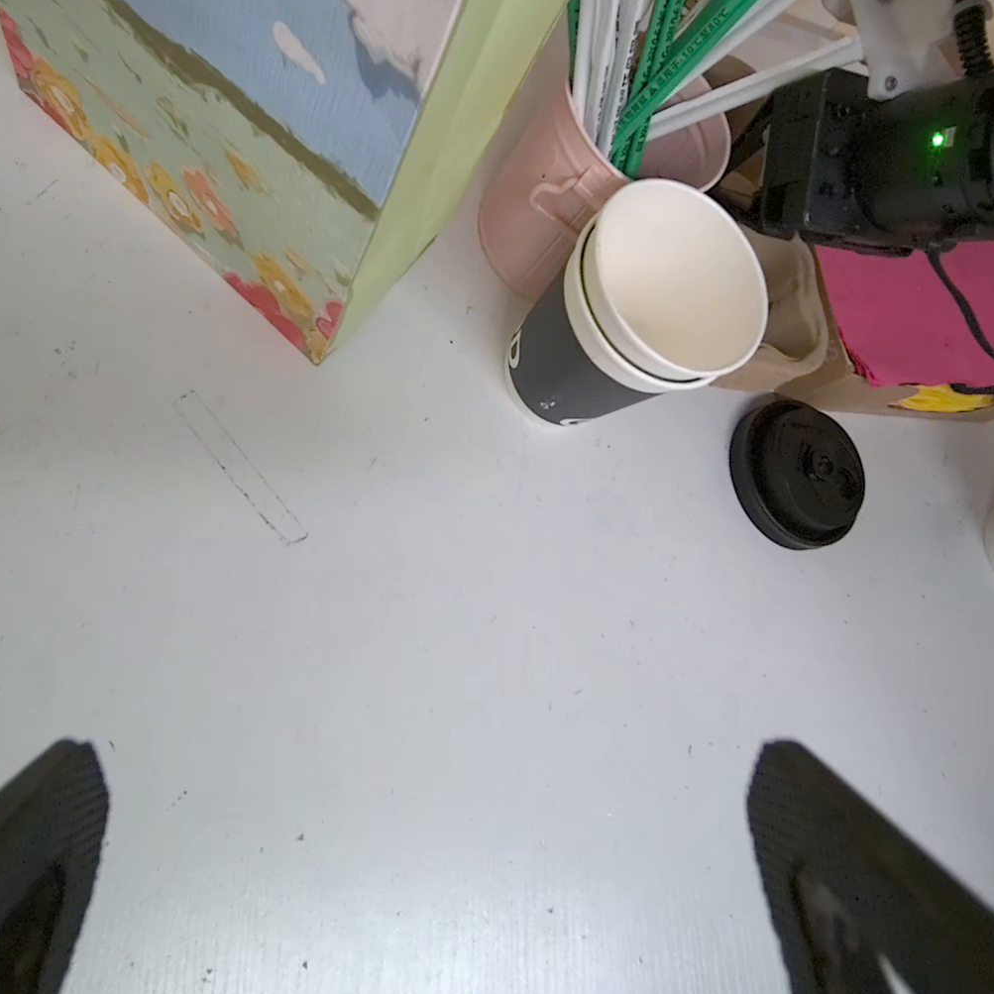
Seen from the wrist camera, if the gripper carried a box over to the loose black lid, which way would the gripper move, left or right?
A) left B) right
B)
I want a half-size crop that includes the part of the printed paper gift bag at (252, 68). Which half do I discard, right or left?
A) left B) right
B)
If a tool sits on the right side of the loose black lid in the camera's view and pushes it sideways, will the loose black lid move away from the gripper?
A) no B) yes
A)
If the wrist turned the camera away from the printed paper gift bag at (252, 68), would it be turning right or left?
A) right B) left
A)
